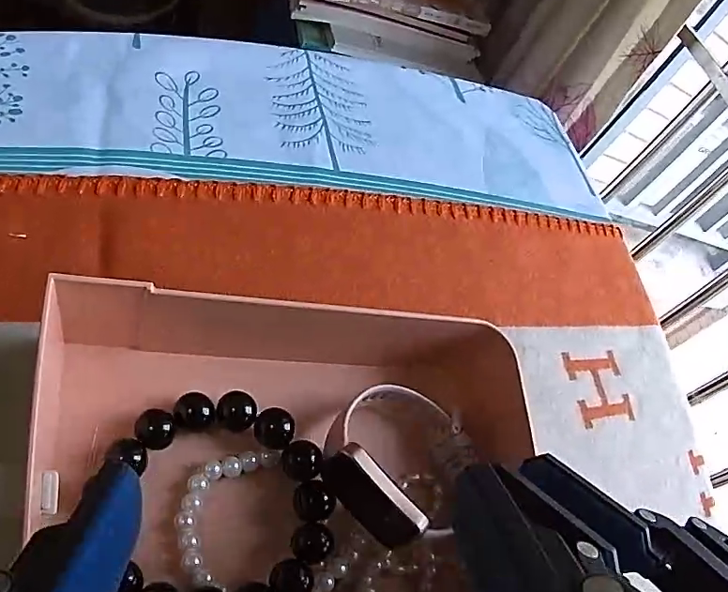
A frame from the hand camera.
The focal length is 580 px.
<question>The surface at <190, 421> or the surface at <11, 102>: which one is nearer the camera? Answer in a sentence.</question>
<answer>Between the surface at <190, 421> and the surface at <11, 102>, the lens is nearest to the surface at <190, 421>.</answer>
<question>quick check: the surface at <106, 365> or the surface at <58, 158> closer to cam? Answer in a sentence.</question>
<answer>Comparing how far the surface at <106, 365> and the surface at <58, 158> are from the camera, the nearer is the surface at <106, 365>.</answer>
<question>Which sits in front relative to the camera, the surface at <386, 555> or the surface at <112, 145>? Answer in a sentence.</question>
<answer>Of the surface at <386, 555> and the surface at <112, 145>, nearest the camera position is the surface at <386, 555>.</answer>
<question>Where along the depth axis is the surface at <410, 467>, counting from the camera? A rough figure will do. Answer in a sentence.</question>
<answer>The camera sees the surface at <410, 467> at a depth of 232 mm.</answer>
<question>Straight-line distance, the surface at <386, 555> to the surface at <190, 421>? A rough figure will do. Reply in plain English.</question>
<answer>Straight-line distance, the surface at <386, 555> to the surface at <190, 421>: 90 mm.</answer>
